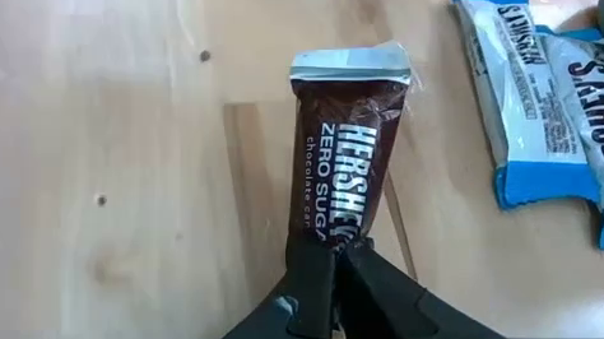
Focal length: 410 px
Say how far the point at (154, 135) is from the point at (324, 87). In millimetres, please. Format: JSON
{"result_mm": 51}
Which one is closer up, the point at (292, 130) or the point at (324, 87)? Format: JSON
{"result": "point at (324, 87)"}
Distance of the point at (556, 241) from the lens in millimetres? Format: JSON
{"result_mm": 127}
Next: the point at (335, 114) or the point at (3, 12), which is closer to the camera? Format: JSON
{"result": "point at (335, 114)"}
depth from camera for the point at (154, 135)
In millimetres, please. Format: JSON
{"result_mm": 118}
distance from the point at (335, 114) to the point at (542, 163) in millimetres? Format: JSON
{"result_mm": 71}
